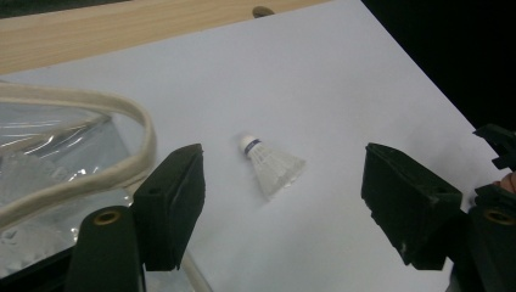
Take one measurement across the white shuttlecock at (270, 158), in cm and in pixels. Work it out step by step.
Real span ≈ 7.4 cm
Opposite edges: (255, 138), (289, 184)
Span in pixels = √((289 - 255)² + (184 - 138)²) = 57 px
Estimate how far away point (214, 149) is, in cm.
33.0
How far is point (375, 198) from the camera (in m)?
0.090
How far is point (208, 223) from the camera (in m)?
0.291
